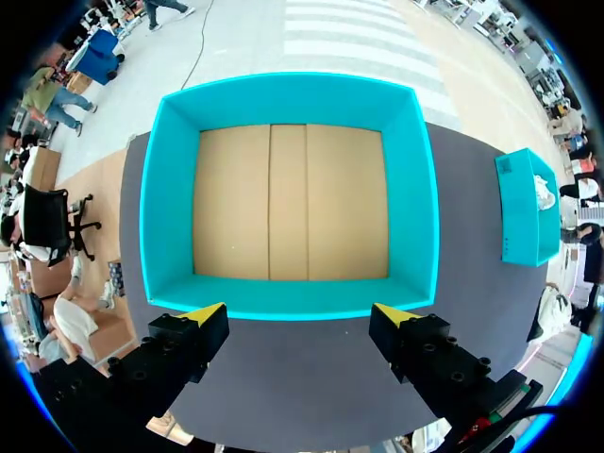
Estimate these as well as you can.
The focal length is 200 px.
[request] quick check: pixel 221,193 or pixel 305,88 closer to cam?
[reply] Pixel 305,88.
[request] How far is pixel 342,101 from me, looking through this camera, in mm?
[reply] Approximately 252 millimeters.
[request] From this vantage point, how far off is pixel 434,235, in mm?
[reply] Approximately 201 millimeters.
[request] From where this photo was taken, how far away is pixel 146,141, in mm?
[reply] Approximately 333 millimeters.
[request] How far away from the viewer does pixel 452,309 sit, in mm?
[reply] Approximately 342 millimeters.
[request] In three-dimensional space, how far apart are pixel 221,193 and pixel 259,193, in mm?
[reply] Approximately 70 millimeters.
